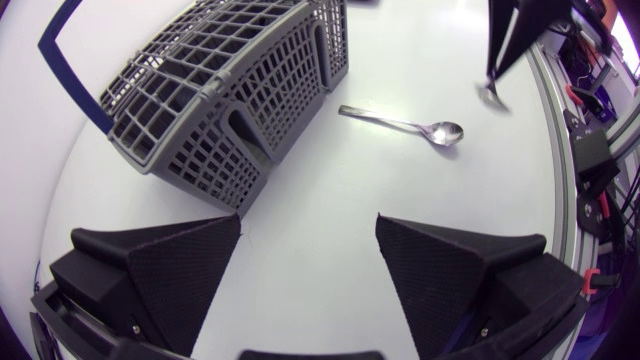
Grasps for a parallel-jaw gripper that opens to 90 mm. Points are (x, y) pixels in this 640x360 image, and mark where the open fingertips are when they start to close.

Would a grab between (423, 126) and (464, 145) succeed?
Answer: No

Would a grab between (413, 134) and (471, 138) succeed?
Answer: No

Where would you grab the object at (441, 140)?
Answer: [[443, 156], [444, 117]]

